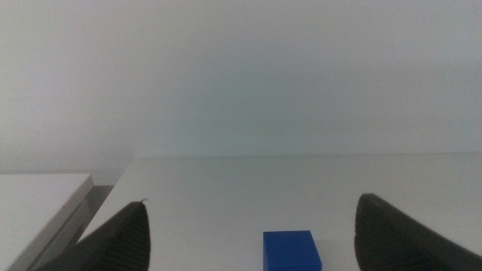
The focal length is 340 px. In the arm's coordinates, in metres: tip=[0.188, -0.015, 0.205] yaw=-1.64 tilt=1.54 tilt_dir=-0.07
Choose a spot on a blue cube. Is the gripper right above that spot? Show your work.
Blue cube: at (291, 251)
Going straight down, the gripper lands: below the picture
Gap right in the picture ≈ 0.048 m
Gap up in the picture ≈ 0.169 m
Picture right, in the arm's axes = (cos(yaw), sin(yaw)) = (cos(-1.64), sin(-1.64)) = (-0.069, -0.998)
Picture up, in the arm's axes = (-sin(yaw), cos(yaw)) = (0.998, -0.069)
Move = gap right * picture right + gap up * picture up = 0.048 * (-0.069, -0.998) + 0.169 * (0.998, -0.069) = (0.165, -0.060) m
Target = tip + move = (0.188, -0.015) + (0.165, -0.060) = (0.353, -0.075) m
Length of the move = sqrt(0.165^2 + (-0.060)^2) = 0.176 m
Lined up (within 0.02 m)? 0.176 >= 0.02, so no
